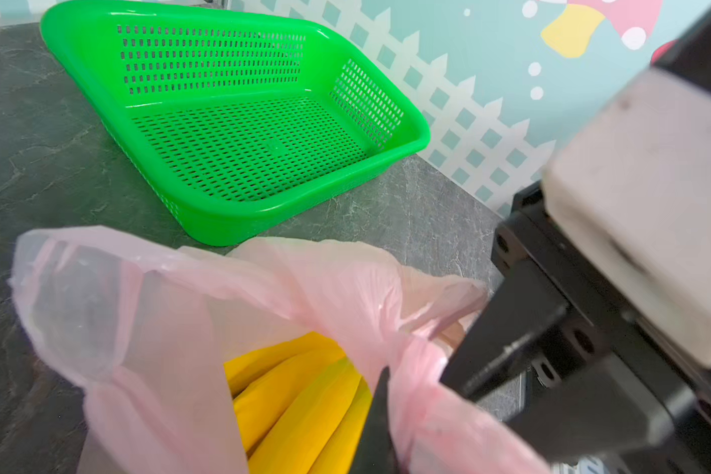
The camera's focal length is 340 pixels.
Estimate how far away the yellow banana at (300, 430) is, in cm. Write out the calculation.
Actual span: about 3.4 cm
Endpoints: (280, 417), (324, 445)
Span in pixels = sqrt((324 - 280)^2 + (445 - 417)^2) = 52 px
Depth = focal length * actual span / span in pixels = 340 * 3.4 / 52 = 22.2 cm
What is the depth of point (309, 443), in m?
0.221
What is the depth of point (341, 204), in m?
0.463
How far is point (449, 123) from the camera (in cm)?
65.2
